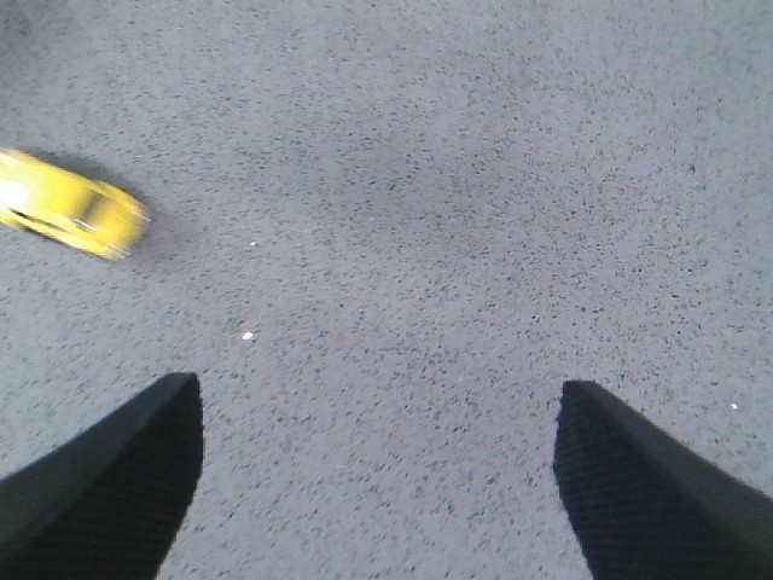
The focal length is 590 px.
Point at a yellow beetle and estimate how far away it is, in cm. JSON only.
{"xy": [81, 212], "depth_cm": 34.7}
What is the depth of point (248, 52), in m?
0.437
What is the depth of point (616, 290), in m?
0.389
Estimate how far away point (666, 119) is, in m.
0.424
